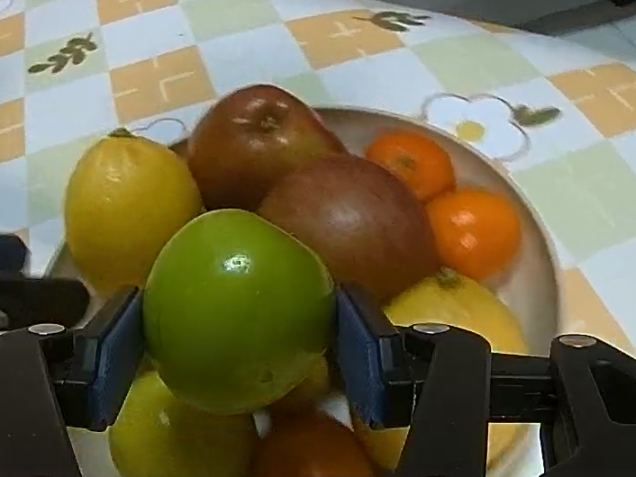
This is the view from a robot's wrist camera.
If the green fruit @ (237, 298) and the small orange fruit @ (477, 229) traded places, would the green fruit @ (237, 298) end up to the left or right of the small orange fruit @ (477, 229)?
right
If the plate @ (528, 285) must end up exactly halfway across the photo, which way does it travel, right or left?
left
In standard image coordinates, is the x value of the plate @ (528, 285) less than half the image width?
no
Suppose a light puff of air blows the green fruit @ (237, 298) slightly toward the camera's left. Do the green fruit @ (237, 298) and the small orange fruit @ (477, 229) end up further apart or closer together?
further apart
